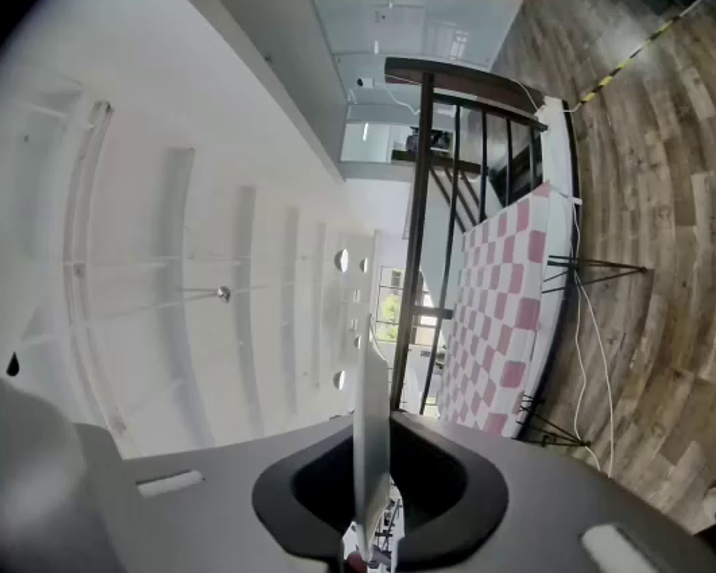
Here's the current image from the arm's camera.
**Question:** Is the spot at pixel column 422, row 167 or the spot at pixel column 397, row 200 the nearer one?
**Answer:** the spot at pixel column 422, row 167

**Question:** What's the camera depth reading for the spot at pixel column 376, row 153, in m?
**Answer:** 3.95 m

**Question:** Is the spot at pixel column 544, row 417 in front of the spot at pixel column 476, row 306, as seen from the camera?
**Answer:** nope

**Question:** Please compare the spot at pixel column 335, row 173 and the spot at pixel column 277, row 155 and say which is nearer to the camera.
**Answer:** the spot at pixel column 277, row 155

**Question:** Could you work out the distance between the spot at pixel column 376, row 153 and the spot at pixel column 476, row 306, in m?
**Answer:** 4.33 m

